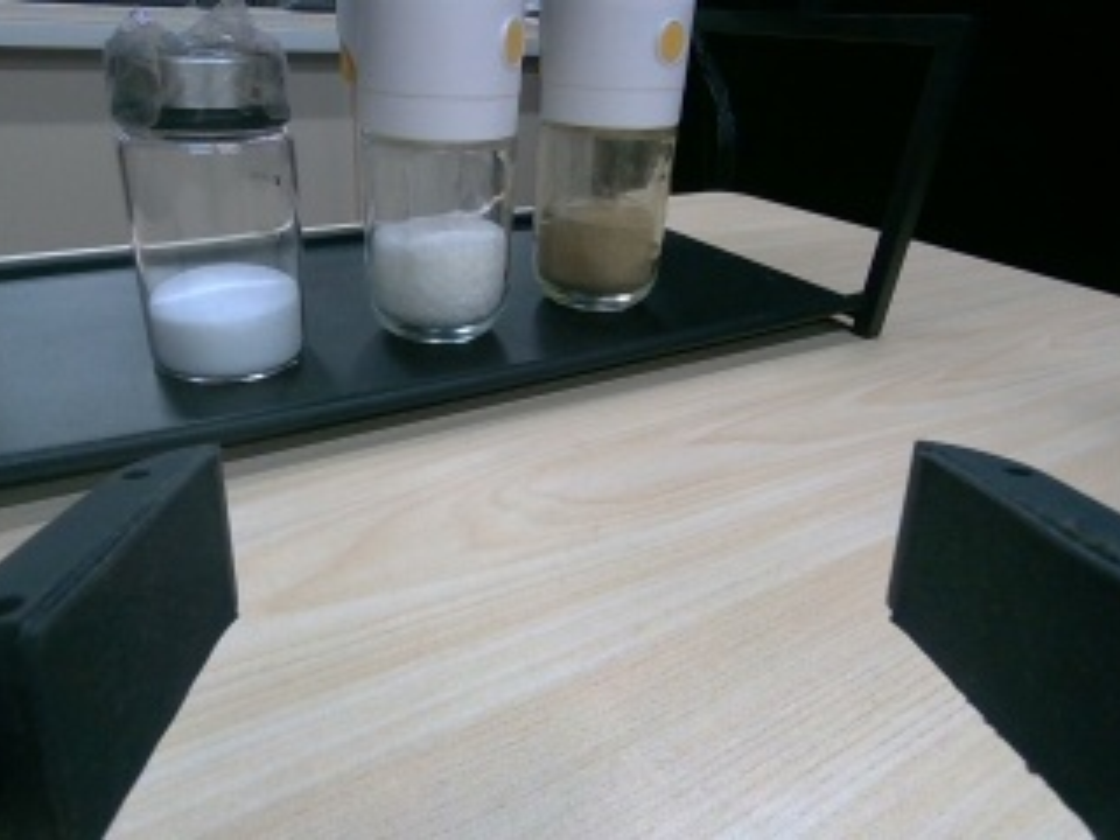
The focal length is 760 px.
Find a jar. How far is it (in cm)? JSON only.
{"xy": [617, 43], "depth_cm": 28.9}
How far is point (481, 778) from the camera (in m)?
0.15
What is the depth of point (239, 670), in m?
0.17
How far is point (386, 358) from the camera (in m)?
0.30
